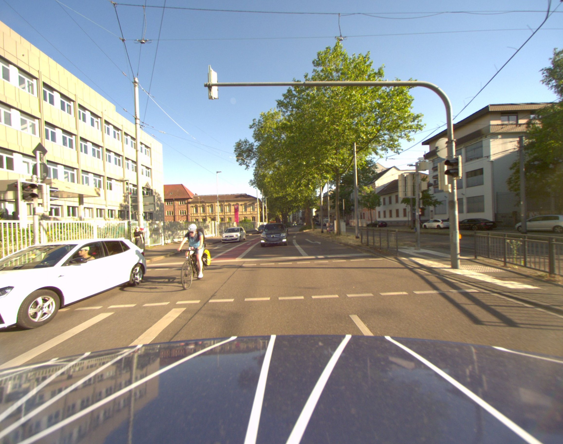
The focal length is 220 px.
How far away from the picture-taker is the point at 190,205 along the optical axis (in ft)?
252

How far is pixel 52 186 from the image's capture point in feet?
53.2

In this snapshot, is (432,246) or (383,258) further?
(432,246)

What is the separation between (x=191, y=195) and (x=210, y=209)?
27.2 feet

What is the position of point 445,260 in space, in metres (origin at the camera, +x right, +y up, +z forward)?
(6.02, -1.43, 8.43)

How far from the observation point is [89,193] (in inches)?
771

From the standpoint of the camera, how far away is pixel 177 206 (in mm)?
76373

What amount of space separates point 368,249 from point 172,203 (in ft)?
258

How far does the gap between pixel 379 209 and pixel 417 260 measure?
55334 millimetres

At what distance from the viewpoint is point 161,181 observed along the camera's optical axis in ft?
172

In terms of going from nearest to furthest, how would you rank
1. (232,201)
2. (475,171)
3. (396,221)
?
(475,171)
(396,221)
(232,201)

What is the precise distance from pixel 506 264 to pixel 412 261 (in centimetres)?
287

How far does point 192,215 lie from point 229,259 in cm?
7206

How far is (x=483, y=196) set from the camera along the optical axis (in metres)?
31.2

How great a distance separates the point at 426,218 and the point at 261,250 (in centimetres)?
4517

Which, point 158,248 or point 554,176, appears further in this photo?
point 554,176

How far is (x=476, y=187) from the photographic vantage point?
32.2 metres

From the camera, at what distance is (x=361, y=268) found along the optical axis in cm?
739

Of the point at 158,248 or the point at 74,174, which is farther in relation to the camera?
the point at 74,174

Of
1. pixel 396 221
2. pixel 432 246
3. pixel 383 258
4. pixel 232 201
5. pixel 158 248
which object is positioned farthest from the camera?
pixel 232 201

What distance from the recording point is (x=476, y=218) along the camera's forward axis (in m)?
32.2

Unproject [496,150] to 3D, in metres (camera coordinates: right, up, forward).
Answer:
(27.77, 9.30, 30.04)

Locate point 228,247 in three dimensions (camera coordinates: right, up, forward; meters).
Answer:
(-4.07, -1.96, 16.57)
